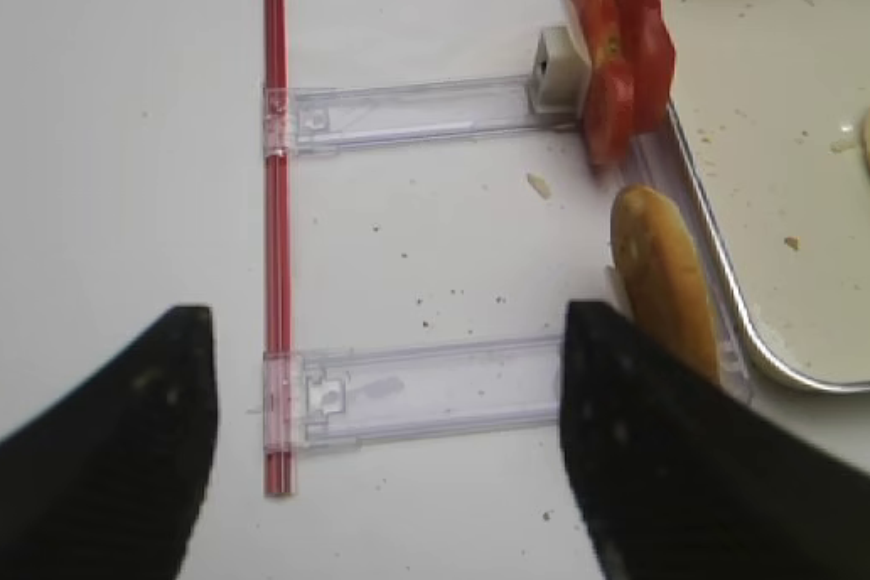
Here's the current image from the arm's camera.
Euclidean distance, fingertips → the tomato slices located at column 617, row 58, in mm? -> About 264 millimetres
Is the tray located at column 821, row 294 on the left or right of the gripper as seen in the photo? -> Right
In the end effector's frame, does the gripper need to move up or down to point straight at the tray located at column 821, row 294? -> Down
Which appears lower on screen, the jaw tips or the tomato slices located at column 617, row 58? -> The jaw tips
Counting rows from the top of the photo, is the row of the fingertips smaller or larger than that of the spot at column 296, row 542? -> Smaller
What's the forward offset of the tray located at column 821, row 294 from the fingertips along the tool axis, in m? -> About 0.201 metres
